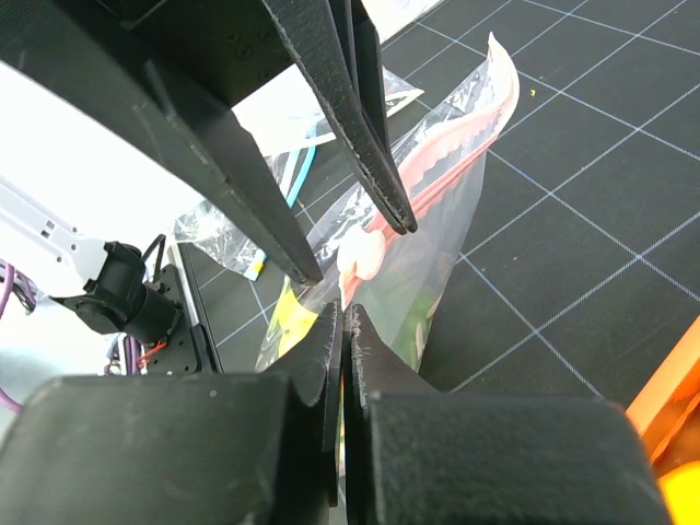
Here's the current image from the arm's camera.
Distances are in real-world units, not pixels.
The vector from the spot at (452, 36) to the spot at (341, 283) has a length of sixty-three centimetres.
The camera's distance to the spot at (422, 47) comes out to sixty-five centimetres.
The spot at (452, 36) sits sixty-four centimetres from the camera.
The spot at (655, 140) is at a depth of forty-one centimetres.
